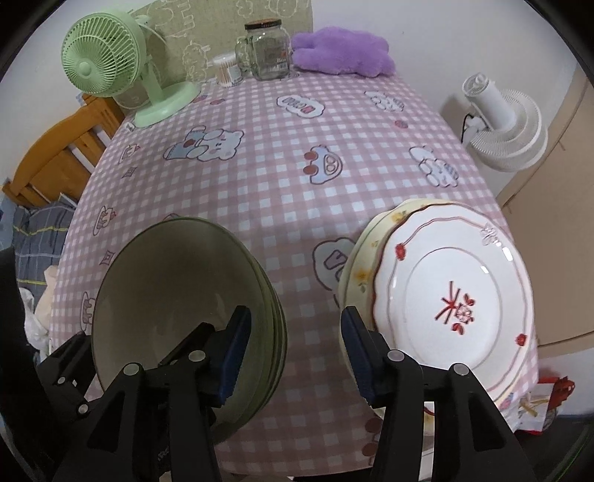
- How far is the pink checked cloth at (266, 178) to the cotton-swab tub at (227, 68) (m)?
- I'd say 0.32 m.
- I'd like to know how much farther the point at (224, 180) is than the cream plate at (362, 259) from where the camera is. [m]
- Roughly 0.09 m farther from the camera.
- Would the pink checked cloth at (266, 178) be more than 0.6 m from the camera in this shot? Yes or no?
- No.
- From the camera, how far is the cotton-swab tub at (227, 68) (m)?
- Roughly 0.34 m.
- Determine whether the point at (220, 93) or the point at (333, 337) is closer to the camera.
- Going with the point at (333, 337).
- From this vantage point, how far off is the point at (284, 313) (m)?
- I'd say 0.19 m.
